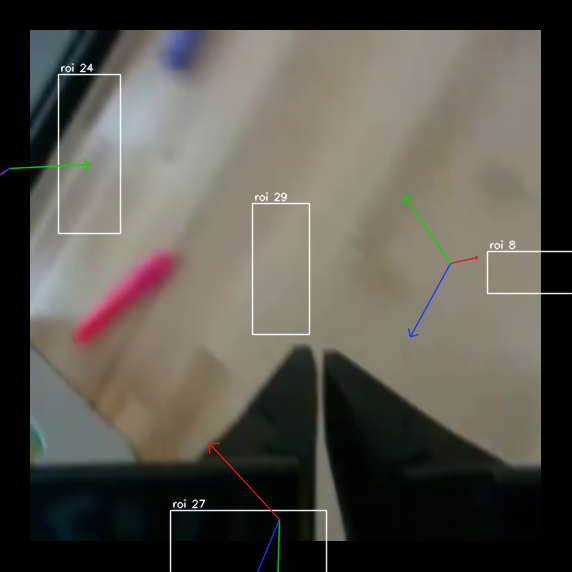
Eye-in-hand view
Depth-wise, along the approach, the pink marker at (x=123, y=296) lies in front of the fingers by 17.5 cm.
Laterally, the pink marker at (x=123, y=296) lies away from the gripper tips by 11.0 cm to the left.
